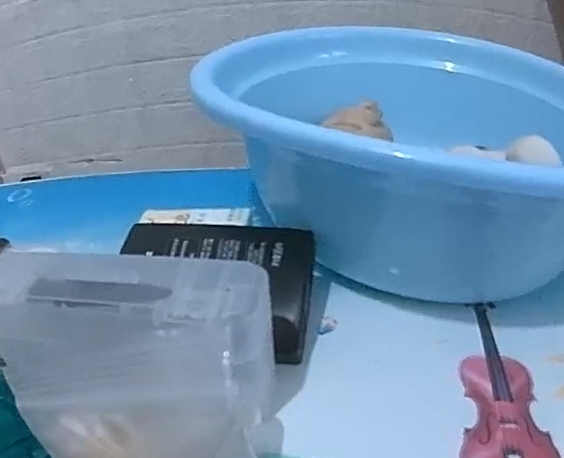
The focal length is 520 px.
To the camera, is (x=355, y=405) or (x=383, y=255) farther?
(x=383, y=255)

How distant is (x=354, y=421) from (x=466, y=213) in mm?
92

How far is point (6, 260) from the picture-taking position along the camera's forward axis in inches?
7.36

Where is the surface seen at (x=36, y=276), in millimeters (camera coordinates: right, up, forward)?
(-90, -14, 178)

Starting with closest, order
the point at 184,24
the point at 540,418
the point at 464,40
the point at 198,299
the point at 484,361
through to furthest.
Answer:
1. the point at 198,299
2. the point at 540,418
3. the point at 484,361
4. the point at 464,40
5. the point at 184,24

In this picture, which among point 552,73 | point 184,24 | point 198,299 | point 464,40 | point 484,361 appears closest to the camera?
point 198,299

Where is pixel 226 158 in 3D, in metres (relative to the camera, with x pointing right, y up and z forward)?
(-0.088, 0.119, 0.857)

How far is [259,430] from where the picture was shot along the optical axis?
18.6 centimetres

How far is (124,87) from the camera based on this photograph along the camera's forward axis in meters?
0.80

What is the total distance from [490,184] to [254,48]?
0.693 feet

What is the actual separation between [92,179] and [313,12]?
472 millimetres

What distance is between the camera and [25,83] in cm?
79.0

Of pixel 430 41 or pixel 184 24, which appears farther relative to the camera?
pixel 184 24

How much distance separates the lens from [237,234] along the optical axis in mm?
237

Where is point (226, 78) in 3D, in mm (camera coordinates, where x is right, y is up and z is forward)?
(-29, 87, 289)

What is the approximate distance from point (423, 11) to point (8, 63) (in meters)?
0.65

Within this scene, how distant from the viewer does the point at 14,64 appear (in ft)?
2.53

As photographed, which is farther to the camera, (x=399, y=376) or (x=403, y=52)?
(x=403, y=52)

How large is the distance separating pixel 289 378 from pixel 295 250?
55 millimetres

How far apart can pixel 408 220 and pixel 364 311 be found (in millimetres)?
61

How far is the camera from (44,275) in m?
0.18

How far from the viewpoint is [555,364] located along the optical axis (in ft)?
0.71

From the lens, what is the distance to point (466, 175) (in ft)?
0.54
